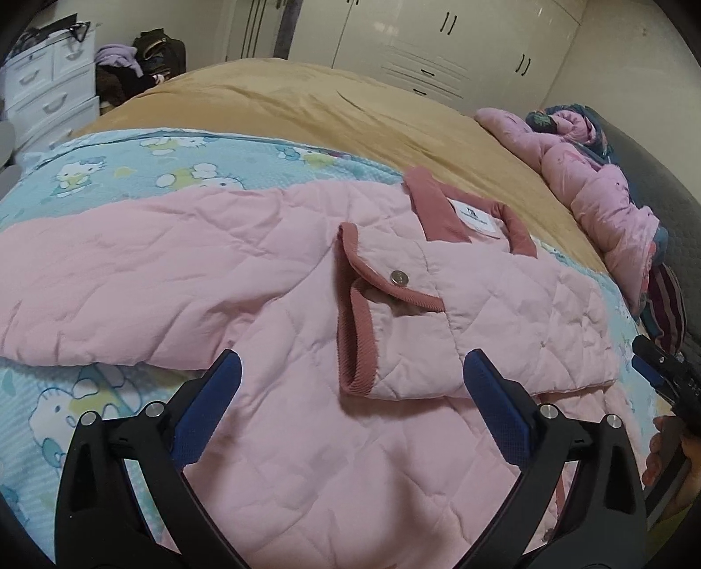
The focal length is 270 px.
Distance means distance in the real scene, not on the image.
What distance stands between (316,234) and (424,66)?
2.443 m

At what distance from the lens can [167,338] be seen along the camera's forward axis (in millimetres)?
136

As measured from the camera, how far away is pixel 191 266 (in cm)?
17.1

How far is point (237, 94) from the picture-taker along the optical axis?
524 mm

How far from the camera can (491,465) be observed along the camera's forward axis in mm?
154

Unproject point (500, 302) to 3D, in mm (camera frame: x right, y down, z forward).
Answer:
(133, 16, 215)

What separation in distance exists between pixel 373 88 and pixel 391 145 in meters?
0.765

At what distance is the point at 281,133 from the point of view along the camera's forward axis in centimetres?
41.5

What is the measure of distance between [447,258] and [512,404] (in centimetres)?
18.1

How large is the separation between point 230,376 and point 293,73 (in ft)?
3.918

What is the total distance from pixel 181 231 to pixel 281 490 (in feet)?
0.661

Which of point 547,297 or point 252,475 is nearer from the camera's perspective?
point 252,475

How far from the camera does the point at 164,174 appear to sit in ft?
0.906

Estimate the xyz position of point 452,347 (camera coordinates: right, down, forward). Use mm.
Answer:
(72, 44, 179)

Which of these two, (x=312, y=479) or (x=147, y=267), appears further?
(x=147, y=267)

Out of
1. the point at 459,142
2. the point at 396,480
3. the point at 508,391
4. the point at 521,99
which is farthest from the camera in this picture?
the point at 521,99

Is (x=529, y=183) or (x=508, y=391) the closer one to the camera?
(x=508, y=391)

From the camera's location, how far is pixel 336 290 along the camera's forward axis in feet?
0.703

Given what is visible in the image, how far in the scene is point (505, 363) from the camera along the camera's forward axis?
0.177 metres

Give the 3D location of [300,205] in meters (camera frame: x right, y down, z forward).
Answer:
(-0.050, -0.080, 0.264)

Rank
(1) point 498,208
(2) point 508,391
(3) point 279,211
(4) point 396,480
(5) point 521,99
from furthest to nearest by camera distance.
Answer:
(5) point 521,99 → (1) point 498,208 → (3) point 279,211 → (4) point 396,480 → (2) point 508,391

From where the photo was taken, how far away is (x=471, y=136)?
3.042ft

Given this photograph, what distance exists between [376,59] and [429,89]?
1.777 feet
